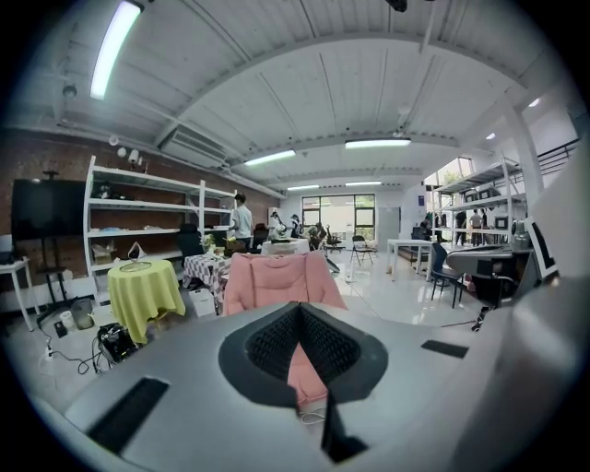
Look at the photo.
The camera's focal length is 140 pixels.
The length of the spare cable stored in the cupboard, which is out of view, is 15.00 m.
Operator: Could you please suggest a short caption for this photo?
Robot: Fisheye view of a bright workshop
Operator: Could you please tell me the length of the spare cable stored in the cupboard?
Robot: The spare cable is 15.00 m long.
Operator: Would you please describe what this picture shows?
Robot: A wide-angle gripper camera view shows a bright indoor workspace with white shelves, covered tables, chairs, a few people and large windows at the far end.
Operator: Which object has the greater depth, the pink chair seen at (276,282) or the spot at pixel (396,153)? Answer in JSON.
Robot: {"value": "spot at pixel (396,153)"}
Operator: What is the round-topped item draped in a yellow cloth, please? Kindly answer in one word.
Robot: Table
Operator: Between the spot at pixel (256,179) and the spot at pixel (264,118), which is further from where the shot was taken? Answer in JSON.
Robot: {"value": "spot at pixel (256,179)"}
Operator: Measure the straight-line distance from the spot at pixel (396,153) to the pink chair seen at (276,282). Measure in cm. Answer in JSON.
Robot: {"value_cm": 399}
